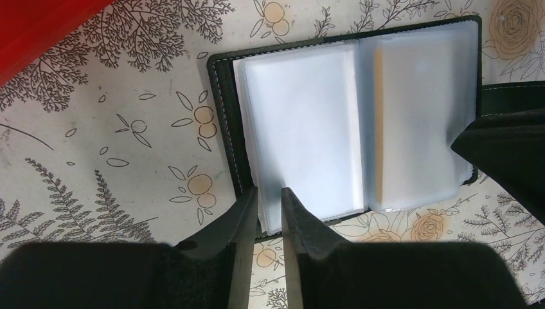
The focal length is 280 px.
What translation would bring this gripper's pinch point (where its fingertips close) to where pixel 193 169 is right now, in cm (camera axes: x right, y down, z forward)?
(-4.0, -1.2, -0.5)

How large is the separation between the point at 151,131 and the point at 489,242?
24.8 cm

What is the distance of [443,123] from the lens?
16.0 centimetres

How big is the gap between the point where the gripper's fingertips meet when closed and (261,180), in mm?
8

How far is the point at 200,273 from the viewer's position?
4.6 cm

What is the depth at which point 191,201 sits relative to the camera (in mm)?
148

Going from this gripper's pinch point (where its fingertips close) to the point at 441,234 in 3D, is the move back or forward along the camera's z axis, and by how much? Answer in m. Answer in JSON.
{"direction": "forward", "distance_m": 0.046}

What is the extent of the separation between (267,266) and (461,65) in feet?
0.540

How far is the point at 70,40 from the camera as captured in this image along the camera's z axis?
4.67 inches

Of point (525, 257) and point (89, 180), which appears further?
point (525, 257)

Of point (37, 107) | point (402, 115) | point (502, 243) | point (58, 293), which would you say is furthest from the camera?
point (502, 243)

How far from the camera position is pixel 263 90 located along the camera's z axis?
139 mm

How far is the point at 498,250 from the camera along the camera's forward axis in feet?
0.697

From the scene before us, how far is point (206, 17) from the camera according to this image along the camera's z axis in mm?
129

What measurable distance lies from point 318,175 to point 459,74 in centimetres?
10.1

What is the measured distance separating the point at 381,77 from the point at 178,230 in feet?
0.445

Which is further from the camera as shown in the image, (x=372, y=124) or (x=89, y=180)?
(x=372, y=124)

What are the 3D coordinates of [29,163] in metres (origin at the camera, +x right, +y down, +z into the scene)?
(-0.112, 0.003, 0.126)

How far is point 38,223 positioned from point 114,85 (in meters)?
0.077

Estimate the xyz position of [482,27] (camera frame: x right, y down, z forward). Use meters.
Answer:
(0.125, -0.078, 0.164)

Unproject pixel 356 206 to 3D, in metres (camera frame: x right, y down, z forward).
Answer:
(0.050, 0.030, 0.169)

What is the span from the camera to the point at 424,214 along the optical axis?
0.187m

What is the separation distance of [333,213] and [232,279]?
0.106 metres

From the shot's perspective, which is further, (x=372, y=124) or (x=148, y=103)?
(x=372, y=124)

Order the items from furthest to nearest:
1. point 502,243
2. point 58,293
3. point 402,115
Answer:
1. point 502,243
2. point 402,115
3. point 58,293

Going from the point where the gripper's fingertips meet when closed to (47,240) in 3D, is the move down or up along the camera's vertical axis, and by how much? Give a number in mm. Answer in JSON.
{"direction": "down", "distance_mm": 22}

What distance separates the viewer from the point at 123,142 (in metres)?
0.133
